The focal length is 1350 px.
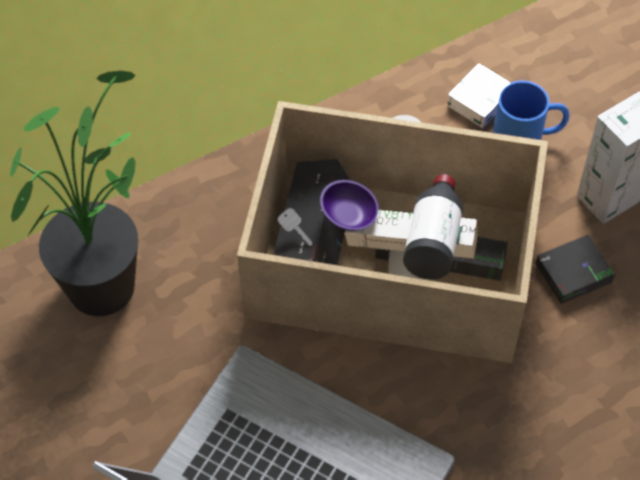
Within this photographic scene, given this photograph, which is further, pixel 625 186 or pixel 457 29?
pixel 457 29

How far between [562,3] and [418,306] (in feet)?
2.290

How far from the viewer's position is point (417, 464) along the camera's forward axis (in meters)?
1.782

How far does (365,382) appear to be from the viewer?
186.0 centimetres

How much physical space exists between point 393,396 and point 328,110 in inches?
16.09

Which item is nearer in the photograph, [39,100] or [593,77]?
[593,77]

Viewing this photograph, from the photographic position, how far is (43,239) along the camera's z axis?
1844mm

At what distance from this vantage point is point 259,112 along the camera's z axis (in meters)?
3.261

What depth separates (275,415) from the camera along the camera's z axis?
1821mm

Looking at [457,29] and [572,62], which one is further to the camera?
[457,29]

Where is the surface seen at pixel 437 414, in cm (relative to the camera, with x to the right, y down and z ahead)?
(15.9, 23.7, 183.3)

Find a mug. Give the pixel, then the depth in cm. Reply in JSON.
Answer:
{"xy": [526, 107], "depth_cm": 205.2}

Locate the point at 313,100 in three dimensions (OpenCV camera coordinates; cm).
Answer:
(-1.6, -33.8, 327.9)

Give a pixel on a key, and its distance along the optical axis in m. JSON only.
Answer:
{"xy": [292, 223], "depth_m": 1.878}

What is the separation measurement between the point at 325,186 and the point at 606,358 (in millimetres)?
461

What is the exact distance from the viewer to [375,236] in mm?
1871

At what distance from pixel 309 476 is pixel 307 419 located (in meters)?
0.082

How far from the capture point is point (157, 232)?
6.541 ft

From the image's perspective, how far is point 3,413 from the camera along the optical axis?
1840 millimetres
